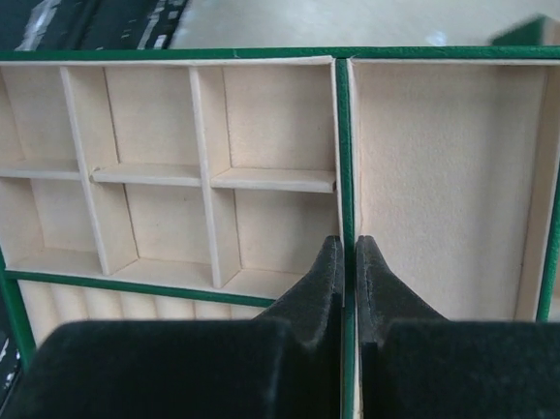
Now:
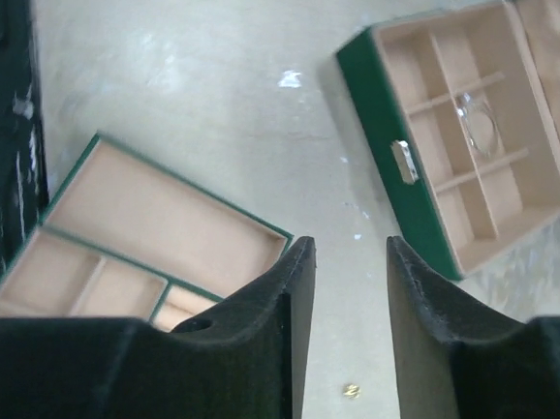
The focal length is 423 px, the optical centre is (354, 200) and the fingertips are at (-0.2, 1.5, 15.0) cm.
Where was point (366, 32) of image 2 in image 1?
[538, 22]
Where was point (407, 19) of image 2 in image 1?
out of view
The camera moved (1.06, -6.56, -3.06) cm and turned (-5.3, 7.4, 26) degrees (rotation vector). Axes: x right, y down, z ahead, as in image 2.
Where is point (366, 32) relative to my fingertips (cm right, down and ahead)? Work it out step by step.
In image 1: (538, 22)
Lens distortion: small
With the camera's turn undone = (538, 22) rotated by (5.3, -7.4, -26) degrees = (380, -71)
Disparity in y = -71 - 32 = -103 px
Pixels from centre = -71 - 200 = -271 px
Depth = (focal length * move down - pixels from centre * move ahead) / disparity = (423 * (-6.56) - (-271) * (-3.06)) / (-103) = (-2774.88 - 829.26) / (-103) = -3604.14 / (-103) = 35.0 cm
Right of the camera = (x - centre x) * depth / focal length = (366 - 354) * 35.0 / 423 = 1.0 cm
Down from the camera = (y - centre y) * depth / focal length = (32 - 200) * 35.0 / 423 = -13.9 cm
Offset = (right, down, depth) - fingertips = (1.0, -13.9, 35.0) - (-0.2, 1.5, 15.0) = (1.2, -15.4, 20.0) cm
Between the fingers? no
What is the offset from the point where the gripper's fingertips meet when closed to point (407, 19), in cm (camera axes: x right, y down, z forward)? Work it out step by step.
In image 1: out of view, so can't triangulate
Depth ~ 35.4 cm
Right of the camera ~ 4.4 cm
Down from the camera ~ -15.3 cm
Offset = (right, down, depth) - fingertips = (4.4, -15.3, 35.4) - (-0.2, 1.5, 15.0) = (4.6, -16.8, 20.4) cm
Between the fingers? no
